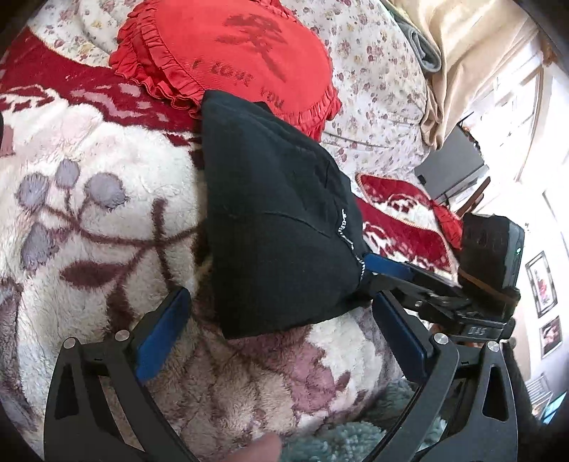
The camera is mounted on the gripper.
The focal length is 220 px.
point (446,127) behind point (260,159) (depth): 0.597 meters
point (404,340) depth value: 0.074 meters
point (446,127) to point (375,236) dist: 0.886 meters
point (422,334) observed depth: 0.068 meters
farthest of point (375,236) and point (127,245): point (375,236)
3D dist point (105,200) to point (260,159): 0.096 meters
